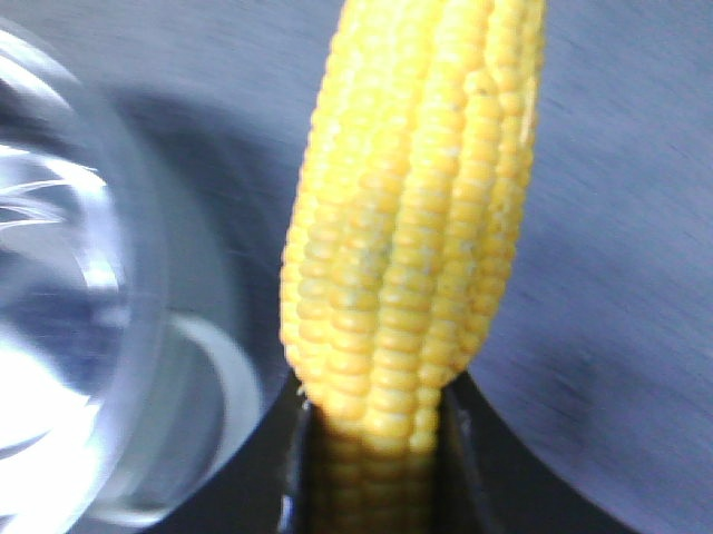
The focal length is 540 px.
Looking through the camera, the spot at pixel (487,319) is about 101 millimeters away.
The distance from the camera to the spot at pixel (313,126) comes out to 103 millimeters.
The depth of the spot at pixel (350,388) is 89 millimeters.
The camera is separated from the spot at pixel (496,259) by 98 millimeters.
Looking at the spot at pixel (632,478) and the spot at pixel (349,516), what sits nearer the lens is the spot at pixel (349,516).
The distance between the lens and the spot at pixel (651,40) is 372 millimeters.
